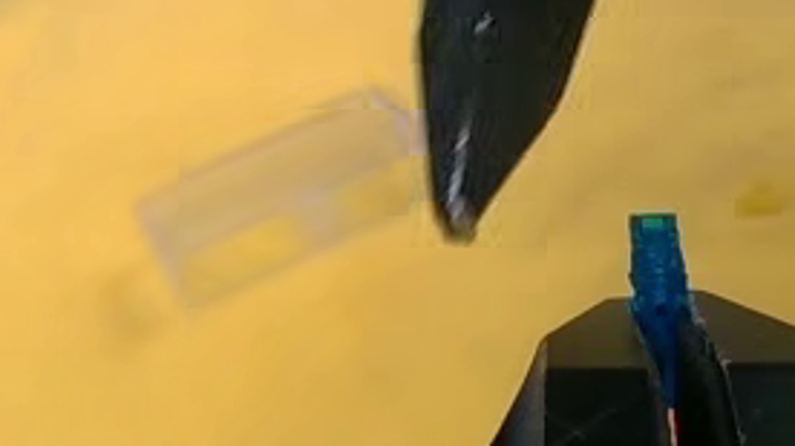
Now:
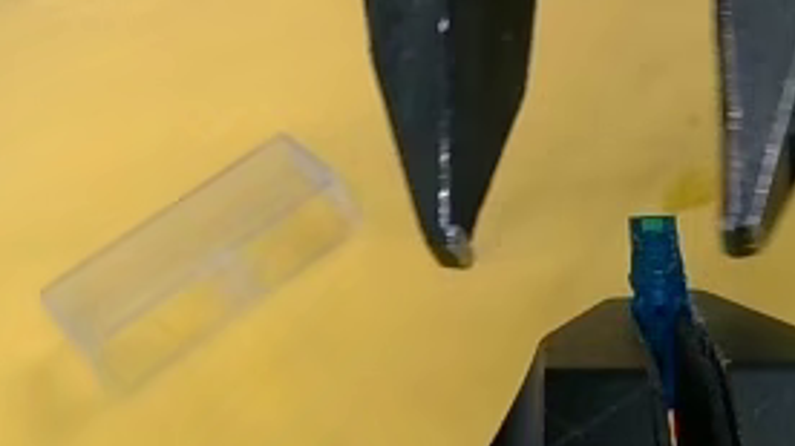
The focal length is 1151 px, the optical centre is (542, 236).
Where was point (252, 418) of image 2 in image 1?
[317, 353]
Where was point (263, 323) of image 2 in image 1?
[338, 265]
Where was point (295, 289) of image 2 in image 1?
[372, 237]
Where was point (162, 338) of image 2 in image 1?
[240, 264]
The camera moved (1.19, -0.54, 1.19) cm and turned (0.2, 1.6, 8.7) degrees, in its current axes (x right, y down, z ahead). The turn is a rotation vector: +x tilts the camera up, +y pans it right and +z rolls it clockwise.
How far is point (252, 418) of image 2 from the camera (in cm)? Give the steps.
Match in image 1: (317, 353)
Lens distortion: small
Without the rotation = (317, 353) rotated by (-0.2, -1.6, -8.7) degrees = (304, 393)
Shift in x = 304 - 252 = 52 px
Pixels from centre = 304 - 542 = -238 px
Depth = (focal length · move right - pixels from centre · move ahead) / shift = (1151 · 1.19 - (-238) · 1.19) / 52 = (1369.69 - (-283.22)) / 52 = 1652.91 / 52 = 31.8 cm
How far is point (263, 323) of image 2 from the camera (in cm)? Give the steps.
Match in image 1: (338, 265)
Lens distortion: small
Without the rotation = (338, 265) rotated by (-0.2, -1.6, -8.7) degrees = (312, 302)
Shift in x = 312 - 263 = 49 px
Pixels from centre = 312 - 542 = -230 px
Depth = (focal length · move right - pixels from centre · move ahead) / shift = (1151 · 1.19 - (-230) · 1.19) / 49 = (1369.69 - (-273.7)) / 49 = 1643.39 / 49 = 33.5 cm
